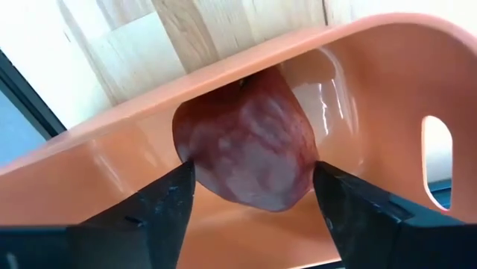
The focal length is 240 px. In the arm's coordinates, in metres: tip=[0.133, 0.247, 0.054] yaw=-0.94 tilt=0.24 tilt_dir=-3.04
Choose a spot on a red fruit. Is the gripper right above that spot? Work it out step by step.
Red fruit: at (247, 146)
Going straight down, the gripper lands at: (260, 175)
Error right in the picture ≈ -0.007 m
Error up in the picture ≈ 0.015 m
Picture right, in the arm's axes = (cos(yaw), sin(yaw)) = (cos(-0.94), sin(-0.94)) = (0.590, -0.808)
Picture up, in the arm's axes = (-sin(yaw), cos(yaw)) = (0.808, 0.590)
Move = error right × picture right + error up × picture up = -0.007 × (0.590, -0.808) + 0.015 × (0.808, 0.590) = (0.008, 0.015) m
New position = tip + move = (0.133, 0.247) + (0.008, 0.015) = (0.141, 0.262) m
Length of the move = √(0.008² + 0.015²) = 0.017 m
Lined up (within 0.02 m)? 0.017 < 0.02, so yes
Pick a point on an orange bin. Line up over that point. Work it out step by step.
Orange bin: at (358, 97)
Going straight down, the gripper lands at: (260, 175)
Error right in the picture ≈ 0.053 m
Error up in the picture ≈ 0.016 m
Picture right, in the arm's axes = (cos(yaw), sin(yaw)) = (cos(-0.94), sin(-0.94)) = (0.590, -0.808)
Picture up, in the arm's axes = (-sin(yaw), cos(yaw)) = (0.808, 0.590)
Move = error right × picture right + error up × picture up = 0.053 × (0.590, -0.808) + 0.016 × (0.808, 0.590) = (0.044, -0.033) m
New position = tip + move = (0.133, 0.247) + (0.044, -0.033) = (0.177, 0.214) m
Length of the move = √(0.044² + (-0.033)²) = 0.055 m
Lined up to begin with (within 0.02 m)? 0.055 ≥ 0.02, so no
